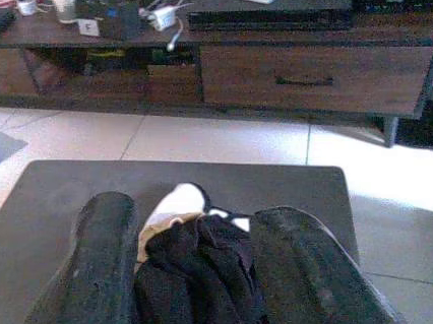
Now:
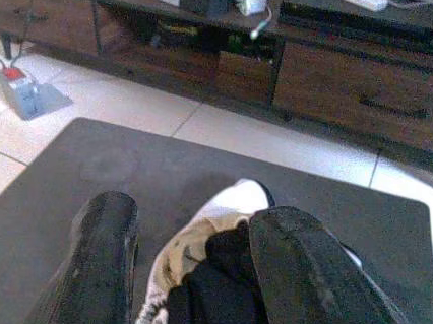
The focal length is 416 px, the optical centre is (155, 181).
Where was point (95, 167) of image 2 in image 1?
[53, 202]
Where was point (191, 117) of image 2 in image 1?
[139, 130]
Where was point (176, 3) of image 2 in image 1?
[96, 34]
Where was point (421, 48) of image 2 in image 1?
[314, 26]
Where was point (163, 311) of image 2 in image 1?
hidden
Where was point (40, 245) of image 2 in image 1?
[20, 281]
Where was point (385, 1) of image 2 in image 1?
out of view
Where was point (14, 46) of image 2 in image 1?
out of view
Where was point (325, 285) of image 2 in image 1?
on the gripper
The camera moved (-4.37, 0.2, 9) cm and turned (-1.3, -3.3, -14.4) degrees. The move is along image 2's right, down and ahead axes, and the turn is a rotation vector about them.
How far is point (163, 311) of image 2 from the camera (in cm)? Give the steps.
Match in image 1: hidden, so can't triangulate
Estimated depth ~ 35.0 cm
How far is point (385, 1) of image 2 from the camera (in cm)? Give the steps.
Match in image 1: out of view, so can't triangulate
Estimated depth ~ 96.2 cm
